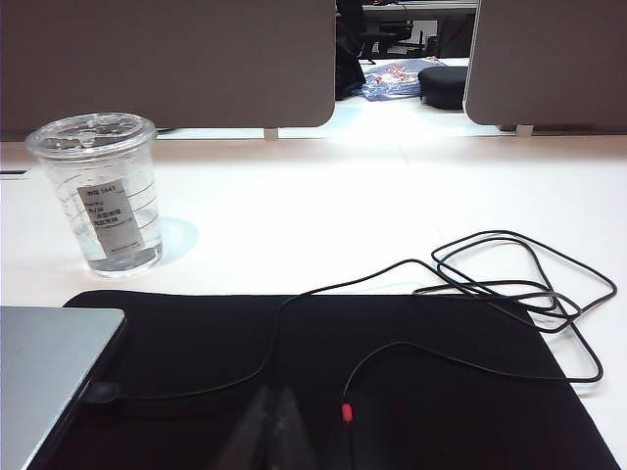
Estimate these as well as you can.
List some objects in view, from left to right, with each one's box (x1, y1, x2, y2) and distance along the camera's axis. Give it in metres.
- silver laptop: [0, 306, 124, 470], 0.275 m
- gray desk divider: [1, 0, 335, 134], 0.641 m
- clear plastic cup: [25, 113, 162, 277], 0.333 m
- black desk mat: [48, 291, 618, 470], 0.258 m
- thin black cable: [120, 230, 617, 400], 0.358 m
- black backpack: [335, 17, 365, 100], 0.957 m
- blue patterned plastic bag: [356, 58, 446, 101], 0.995 m
- gray desk divider: [465, 0, 627, 130], 0.637 m

